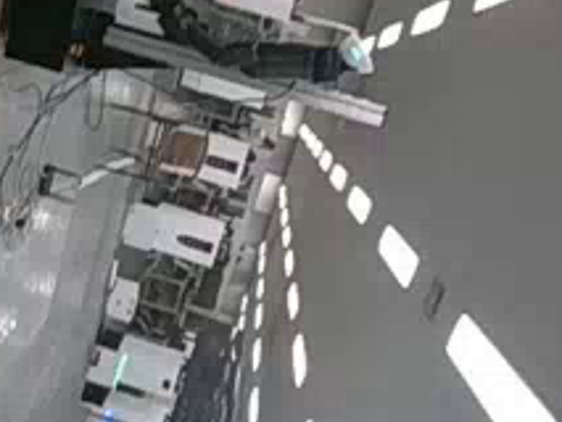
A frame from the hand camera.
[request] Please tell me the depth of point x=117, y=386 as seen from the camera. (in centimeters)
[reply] 617.0 cm
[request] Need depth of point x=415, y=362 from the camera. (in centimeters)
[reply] 394.0 cm
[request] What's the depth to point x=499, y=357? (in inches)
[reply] 124.2 in
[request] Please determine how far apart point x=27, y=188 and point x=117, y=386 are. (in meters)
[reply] 3.813 m
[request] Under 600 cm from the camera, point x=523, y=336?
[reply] yes
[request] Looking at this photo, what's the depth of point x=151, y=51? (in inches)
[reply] 88.5 in
